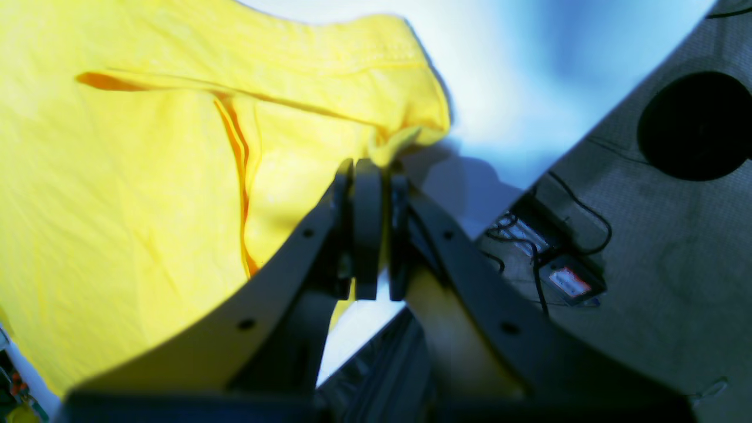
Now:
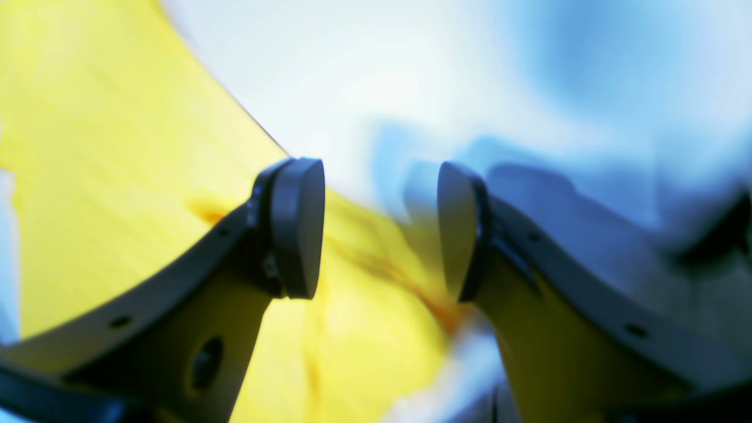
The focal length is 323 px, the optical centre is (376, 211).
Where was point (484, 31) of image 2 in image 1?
out of view
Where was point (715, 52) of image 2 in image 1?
out of view
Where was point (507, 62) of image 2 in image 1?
out of view
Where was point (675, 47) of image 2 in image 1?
out of view
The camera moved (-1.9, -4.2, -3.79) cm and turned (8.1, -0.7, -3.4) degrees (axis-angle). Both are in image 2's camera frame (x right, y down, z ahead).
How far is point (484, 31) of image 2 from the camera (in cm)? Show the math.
In image 1: out of view, so can't triangulate
Depth ≈ 13.9 cm
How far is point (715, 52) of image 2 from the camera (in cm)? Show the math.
In image 1: out of view, so can't triangulate
Depth ≈ 11.4 cm
